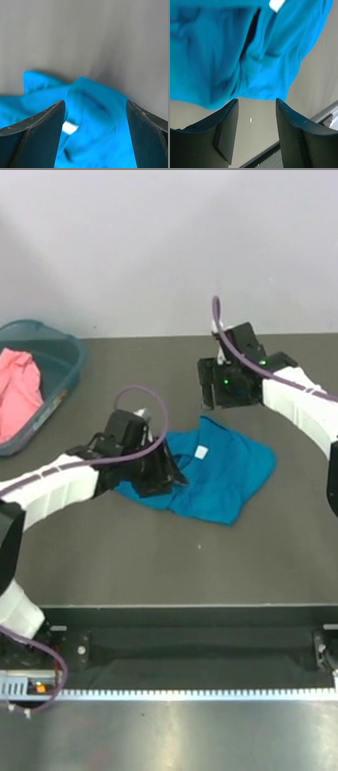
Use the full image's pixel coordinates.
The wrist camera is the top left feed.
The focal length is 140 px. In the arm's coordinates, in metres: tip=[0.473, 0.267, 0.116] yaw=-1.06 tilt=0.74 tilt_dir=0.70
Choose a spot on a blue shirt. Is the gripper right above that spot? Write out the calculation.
Blue shirt: at (91, 132)
Going straight down, the gripper lands at: (102, 91)
Gap right in the picture ≈ -0.013 m
Gap up in the picture ≈ -0.060 m
Picture right, in the arm's axes = (cos(yaw), sin(yaw)) = (cos(-1.06), sin(-1.06)) = (0.489, -0.872)
Picture up, in the arm's axes = (-sin(yaw), cos(yaw)) = (0.872, 0.489)
Move = gap right * picture right + gap up * picture up = -0.013 * (0.489, -0.872) + (-0.060) * (0.872, 0.489) = (-0.059, -0.018) m
New position = tip + move = (0.473, 0.267) + (-0.059, -0.018) = (0.414, 0.249) m
Distance to move = sqrt((-0.059)^2 + (-0.018)^2) = 0.062 m
Lined up (within 0.02 m)? 0.062 >= 0.02, so no
